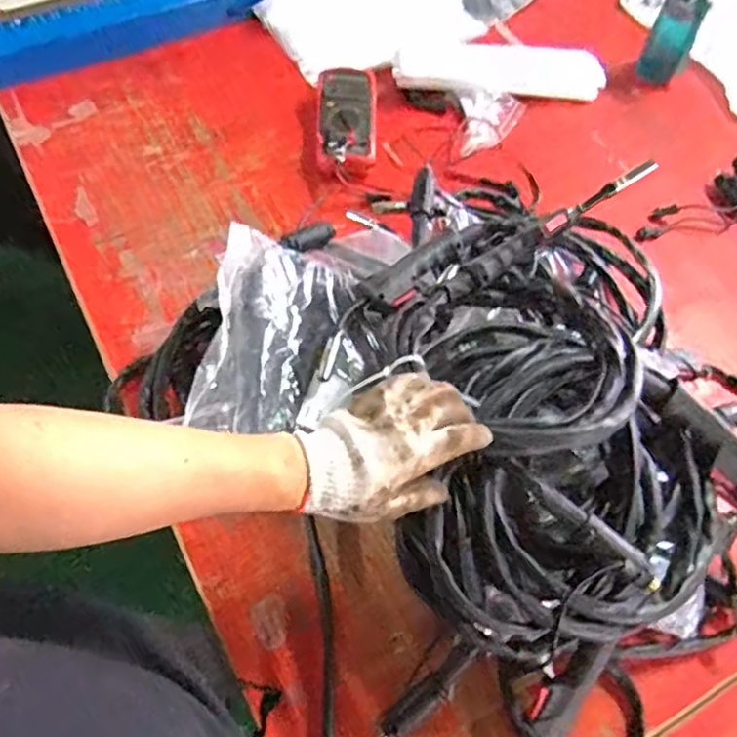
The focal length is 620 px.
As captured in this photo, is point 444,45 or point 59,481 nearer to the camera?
point 59,481

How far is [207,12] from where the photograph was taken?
3.899 feet

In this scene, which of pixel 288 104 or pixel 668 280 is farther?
pixel 288 104

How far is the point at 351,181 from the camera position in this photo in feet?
3.362

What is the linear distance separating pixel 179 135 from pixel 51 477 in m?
0.886

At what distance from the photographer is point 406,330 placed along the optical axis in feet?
2.210

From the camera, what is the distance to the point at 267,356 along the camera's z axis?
726 millimetres

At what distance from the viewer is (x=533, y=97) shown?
3.770ft

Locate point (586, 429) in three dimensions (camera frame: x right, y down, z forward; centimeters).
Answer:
(20.4, 5.8, 57.3)

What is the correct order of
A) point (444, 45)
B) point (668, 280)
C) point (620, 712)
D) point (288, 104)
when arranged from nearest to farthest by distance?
1. point (620, 712)
2. point (668, 280)
3. point (288, 104)
4. point (444, 45)

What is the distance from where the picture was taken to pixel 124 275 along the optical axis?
3.089 ft

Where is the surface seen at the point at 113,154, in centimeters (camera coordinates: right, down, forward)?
(-41.4, -34.5, 107.6)

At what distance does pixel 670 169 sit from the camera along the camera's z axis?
41.83 inches

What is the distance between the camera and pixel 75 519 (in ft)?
1.311

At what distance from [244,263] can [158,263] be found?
10.20 inches

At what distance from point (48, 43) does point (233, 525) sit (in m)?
0.890

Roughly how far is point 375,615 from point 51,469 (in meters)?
0.467

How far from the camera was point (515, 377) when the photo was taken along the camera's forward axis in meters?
0.645

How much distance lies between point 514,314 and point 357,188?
16.05 inches

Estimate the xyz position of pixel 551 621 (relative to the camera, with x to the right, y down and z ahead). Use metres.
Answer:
(0.173, 0.240, 0.567)

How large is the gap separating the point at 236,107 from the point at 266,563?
815 mm

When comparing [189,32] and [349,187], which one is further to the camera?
[189,32]

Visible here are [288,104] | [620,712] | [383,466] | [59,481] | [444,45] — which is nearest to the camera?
[59,481]
